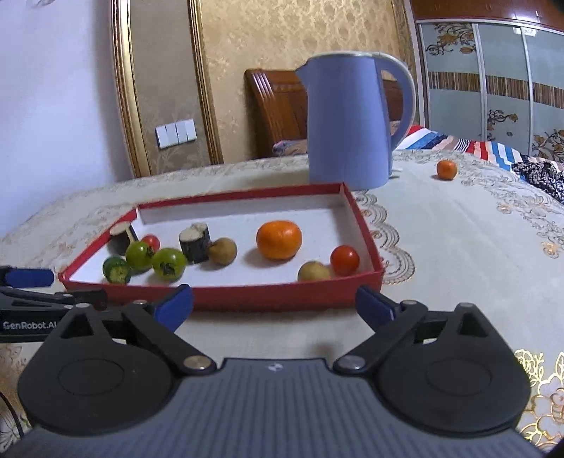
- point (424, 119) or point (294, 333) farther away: point (424, 119)
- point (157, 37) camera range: 82.9 cm
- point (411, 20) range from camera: 220.7 cm
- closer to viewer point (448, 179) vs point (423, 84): point (448, 179)
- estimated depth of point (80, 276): 24.5 cm
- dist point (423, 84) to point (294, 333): 367.7 cm
